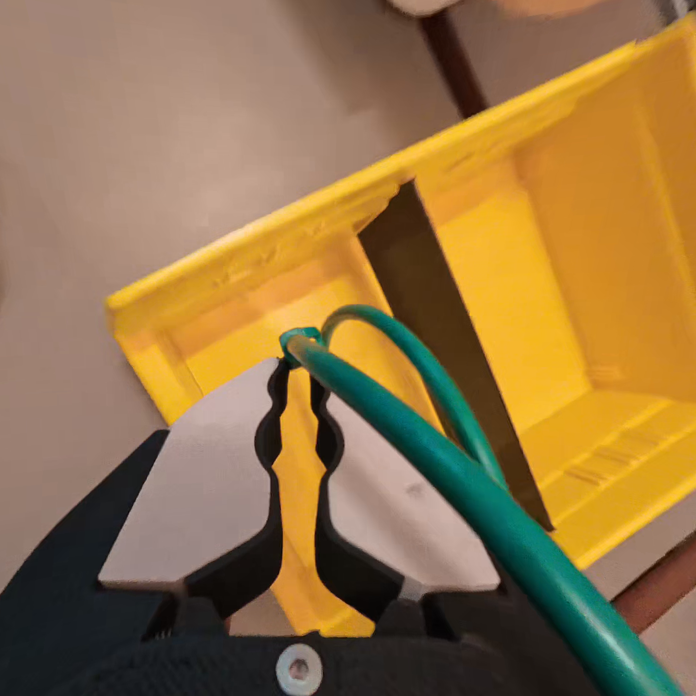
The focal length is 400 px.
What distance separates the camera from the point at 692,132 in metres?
0.228

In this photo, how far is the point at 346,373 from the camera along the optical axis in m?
0.077

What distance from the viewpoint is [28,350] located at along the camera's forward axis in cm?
20.6

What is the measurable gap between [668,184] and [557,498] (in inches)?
7.02

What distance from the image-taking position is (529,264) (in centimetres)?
31.4

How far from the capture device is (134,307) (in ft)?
0.476

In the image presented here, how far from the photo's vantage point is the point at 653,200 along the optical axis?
0.828 ft

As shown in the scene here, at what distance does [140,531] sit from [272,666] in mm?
34

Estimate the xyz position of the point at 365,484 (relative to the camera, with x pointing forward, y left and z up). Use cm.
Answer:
(8.0, -0.3, -2.8)

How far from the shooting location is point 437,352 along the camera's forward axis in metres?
0.243

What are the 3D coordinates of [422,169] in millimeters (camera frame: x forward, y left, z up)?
(193, -30, 77)

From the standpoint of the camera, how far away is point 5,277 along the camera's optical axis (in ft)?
0.664

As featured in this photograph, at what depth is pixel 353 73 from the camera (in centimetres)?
27.1

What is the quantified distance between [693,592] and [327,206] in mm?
448

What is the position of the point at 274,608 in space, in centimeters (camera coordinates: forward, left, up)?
(25.5, 5.2, -18.1)

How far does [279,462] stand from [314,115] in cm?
21.7

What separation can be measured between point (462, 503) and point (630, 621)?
1.403 ft

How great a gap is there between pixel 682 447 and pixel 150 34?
0.378 meters
